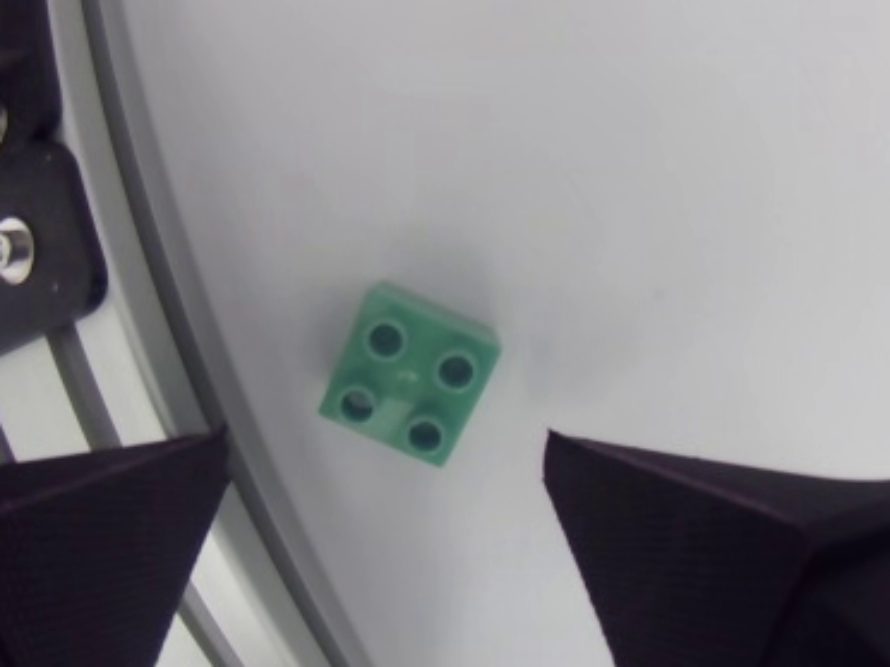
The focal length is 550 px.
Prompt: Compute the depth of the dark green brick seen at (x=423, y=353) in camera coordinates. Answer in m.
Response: 0.117

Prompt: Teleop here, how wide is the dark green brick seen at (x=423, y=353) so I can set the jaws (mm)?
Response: 31

